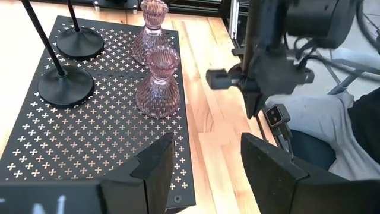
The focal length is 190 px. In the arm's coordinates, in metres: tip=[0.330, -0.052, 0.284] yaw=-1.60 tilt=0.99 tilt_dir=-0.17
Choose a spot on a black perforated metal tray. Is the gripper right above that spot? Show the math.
Black perforated metal tray: pixel (89, 142)
Spot straight below the gripper: (174, 197)
Offset right in the picture ≈ -0.112 m
Offset up in the picture ≈ 0.058 m
Picture right, in the arm's axes = (cos(yaw), sin(yaw)) = (cos(-1.60), sin(-1.60)) = (-0.029, -1.000)
Picture up, in the arm's axes = (-sin(yaw), cos(yaw)) = (1.000, -0.029)
Move = offset right × picture right + offset up × picture up = -0.112 × (-0.029, -1.000) + 0.058 × (1.000, -0.029) = (0.061, 0.110) m
New position = tip + move = (0.330, -0.052) + (0.061, 0.110) = (0.391, 0.058) m
Length of the move = √(0.061² + 0.110²) = 0.126 m
Lined up (within 0.02 m)? 0.126 ≥ 0.02, so no
